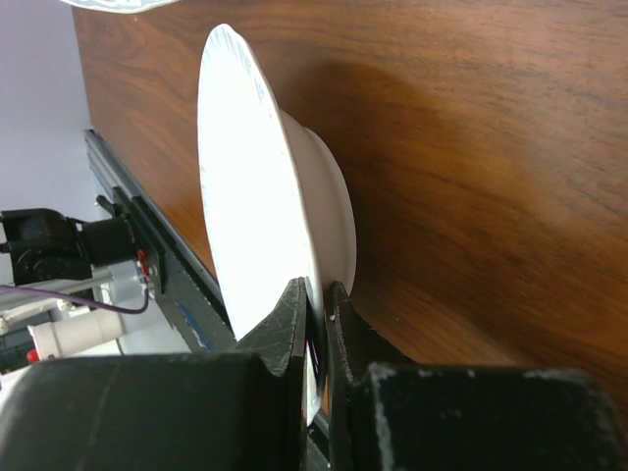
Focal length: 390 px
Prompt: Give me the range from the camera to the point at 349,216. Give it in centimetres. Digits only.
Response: 15.5

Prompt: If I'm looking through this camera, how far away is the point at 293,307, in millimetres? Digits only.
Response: 111

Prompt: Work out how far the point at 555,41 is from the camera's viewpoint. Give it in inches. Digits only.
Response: 4.3

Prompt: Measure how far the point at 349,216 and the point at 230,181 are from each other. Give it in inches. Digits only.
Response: 4.2

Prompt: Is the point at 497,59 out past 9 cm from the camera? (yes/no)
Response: yes

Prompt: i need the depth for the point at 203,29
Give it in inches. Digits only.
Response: 10.5

